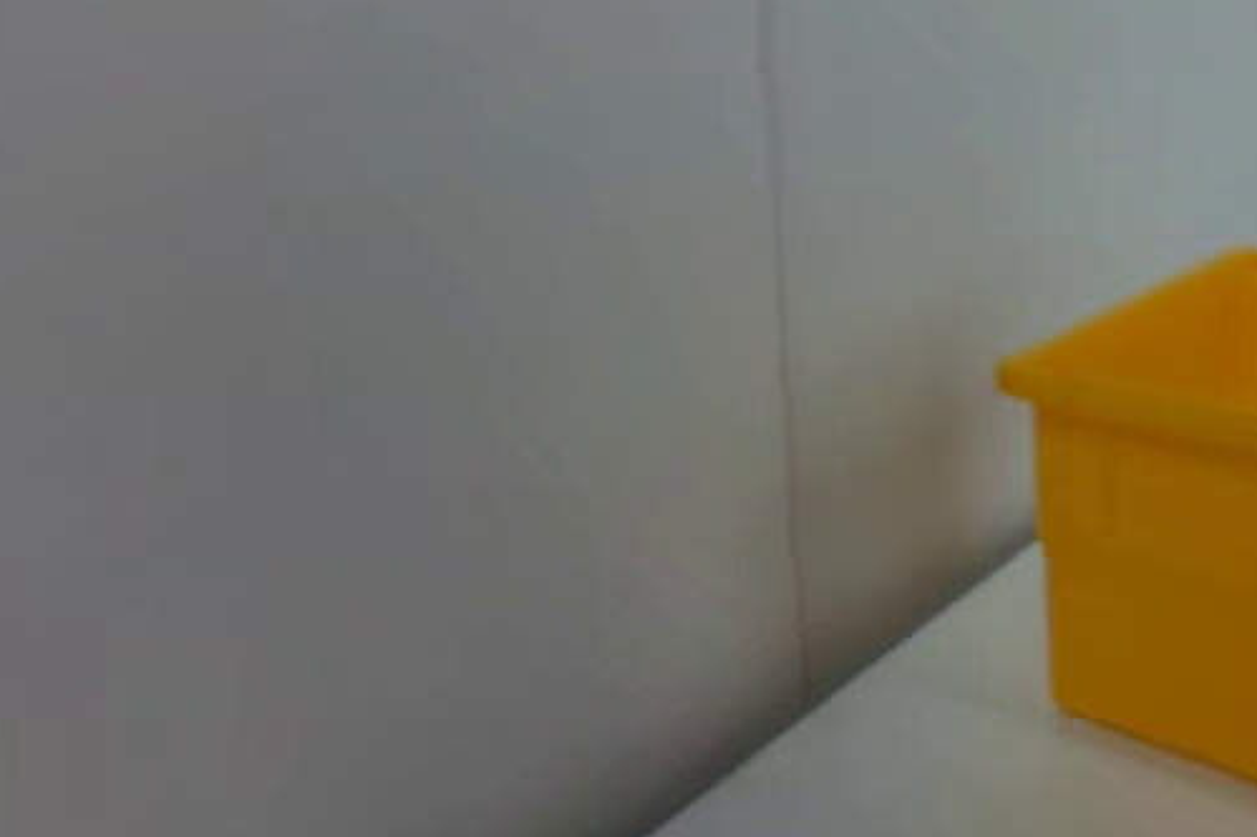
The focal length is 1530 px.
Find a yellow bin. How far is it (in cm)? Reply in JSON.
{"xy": [1220, 412], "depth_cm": 39.6}
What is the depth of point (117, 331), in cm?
33.7
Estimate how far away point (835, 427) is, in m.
0.523
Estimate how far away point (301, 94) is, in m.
0.359
